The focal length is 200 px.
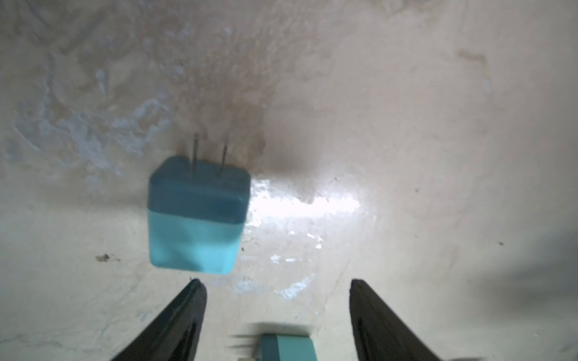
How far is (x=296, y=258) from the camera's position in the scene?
5.17 inches

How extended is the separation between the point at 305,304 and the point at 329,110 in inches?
5.15

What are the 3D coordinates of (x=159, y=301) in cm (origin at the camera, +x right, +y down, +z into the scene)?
(-7.8, 7.8, 13.2)

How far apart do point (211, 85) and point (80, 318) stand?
6.43 inches

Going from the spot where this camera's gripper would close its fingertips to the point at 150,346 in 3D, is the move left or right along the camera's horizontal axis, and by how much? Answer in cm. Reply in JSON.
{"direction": "left", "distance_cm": 3.8}

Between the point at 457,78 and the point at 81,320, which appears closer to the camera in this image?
the point at 457,78

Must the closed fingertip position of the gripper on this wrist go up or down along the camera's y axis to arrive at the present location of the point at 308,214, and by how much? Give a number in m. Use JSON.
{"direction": "up", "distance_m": 0.029}

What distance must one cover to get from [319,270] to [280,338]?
0.226 feet

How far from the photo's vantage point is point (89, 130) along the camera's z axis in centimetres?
8.7

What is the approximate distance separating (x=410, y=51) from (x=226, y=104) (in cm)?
8.5

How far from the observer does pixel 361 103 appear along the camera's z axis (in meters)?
0.10

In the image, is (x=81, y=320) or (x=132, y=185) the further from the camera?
(x=81, y=320)

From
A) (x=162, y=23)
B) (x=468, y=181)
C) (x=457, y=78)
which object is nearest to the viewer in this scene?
(x=162, y=23)

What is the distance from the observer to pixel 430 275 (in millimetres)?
155

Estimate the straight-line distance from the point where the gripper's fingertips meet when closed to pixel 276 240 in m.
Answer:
0.03

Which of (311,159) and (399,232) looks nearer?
(311,159)

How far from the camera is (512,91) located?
104 mm

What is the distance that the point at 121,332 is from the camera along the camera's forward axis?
139mm

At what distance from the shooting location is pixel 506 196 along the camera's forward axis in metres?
0.13

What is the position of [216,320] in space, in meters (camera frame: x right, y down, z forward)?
(-0.045, 0.098, 0.146)

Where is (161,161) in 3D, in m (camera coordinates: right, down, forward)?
(-0.056, -0.006, 0.097)

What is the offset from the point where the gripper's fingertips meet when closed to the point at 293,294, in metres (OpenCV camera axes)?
(0.010, 0.029, 0.049)

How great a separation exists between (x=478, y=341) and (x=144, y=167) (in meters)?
0.33

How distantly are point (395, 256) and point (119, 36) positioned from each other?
7.37 inches

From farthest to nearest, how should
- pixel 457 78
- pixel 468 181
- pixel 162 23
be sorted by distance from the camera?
pixel 468 181
pixel 457 78
pixel 162 23

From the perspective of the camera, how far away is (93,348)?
0.14 m

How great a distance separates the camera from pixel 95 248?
111 millimetres
